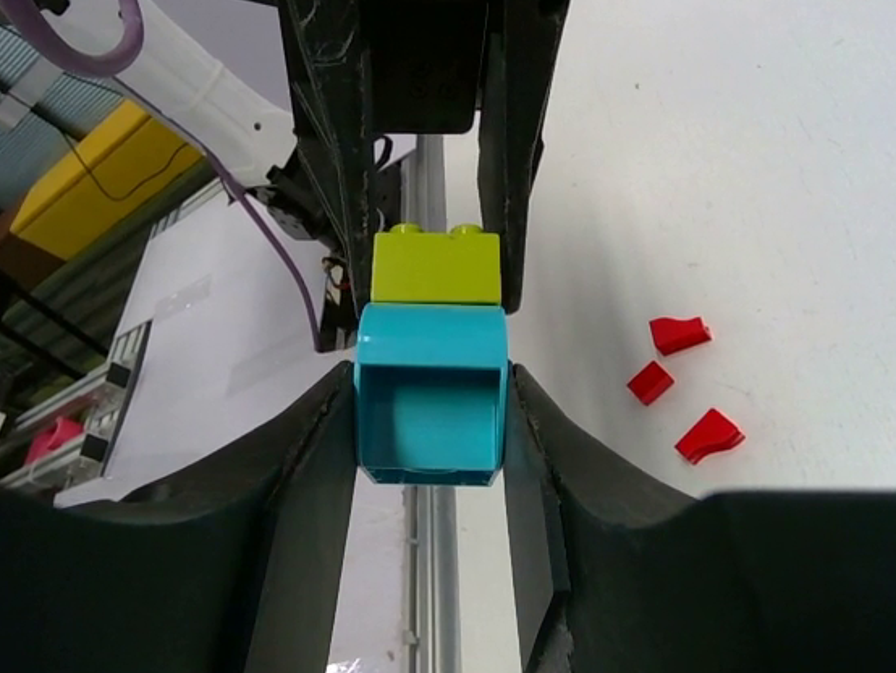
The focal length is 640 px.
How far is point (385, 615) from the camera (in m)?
0.435
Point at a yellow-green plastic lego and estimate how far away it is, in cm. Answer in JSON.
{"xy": [422, 267], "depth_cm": 15.3}
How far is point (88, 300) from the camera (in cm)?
318.0
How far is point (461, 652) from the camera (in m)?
0.391
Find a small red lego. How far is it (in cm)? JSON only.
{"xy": [714, 434], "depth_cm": 34.8}
